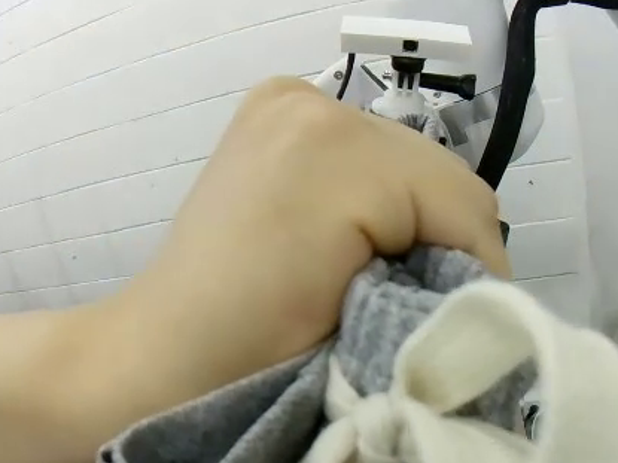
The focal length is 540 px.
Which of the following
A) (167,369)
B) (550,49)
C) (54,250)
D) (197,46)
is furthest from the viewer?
(54,250)

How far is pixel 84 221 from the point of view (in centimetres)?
198.8

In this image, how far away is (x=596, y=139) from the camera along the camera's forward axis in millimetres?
1552

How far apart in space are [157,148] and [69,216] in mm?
490

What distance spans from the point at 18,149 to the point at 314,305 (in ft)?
7.159

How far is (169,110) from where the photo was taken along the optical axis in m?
1.820

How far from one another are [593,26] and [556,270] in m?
0.821

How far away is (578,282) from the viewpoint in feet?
5.630

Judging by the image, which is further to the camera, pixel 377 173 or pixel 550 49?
pixel 550 49

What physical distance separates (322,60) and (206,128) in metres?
0.460

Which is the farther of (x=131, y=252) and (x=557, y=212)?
(x=131, y=252)

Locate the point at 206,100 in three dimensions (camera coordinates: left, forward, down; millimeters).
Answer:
(346, 1793, -454)

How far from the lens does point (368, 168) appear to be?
160 mm

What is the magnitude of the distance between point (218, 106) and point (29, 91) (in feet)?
2.612

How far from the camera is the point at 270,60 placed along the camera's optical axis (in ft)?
5.675

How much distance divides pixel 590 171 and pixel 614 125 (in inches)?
6.83

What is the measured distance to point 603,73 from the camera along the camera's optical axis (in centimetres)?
147.5

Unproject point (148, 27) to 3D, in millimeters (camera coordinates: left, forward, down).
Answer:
(551, 1753, -729)

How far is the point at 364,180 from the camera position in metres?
0.158

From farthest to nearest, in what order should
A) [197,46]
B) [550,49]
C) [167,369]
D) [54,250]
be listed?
[54,250] → [197,46] → [550,49] → [167,369]

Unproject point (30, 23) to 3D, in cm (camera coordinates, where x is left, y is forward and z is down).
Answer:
(105.6, 179.4, -83.6)

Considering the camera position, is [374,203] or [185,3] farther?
[185,3]

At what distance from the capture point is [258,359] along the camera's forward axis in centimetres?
14.4
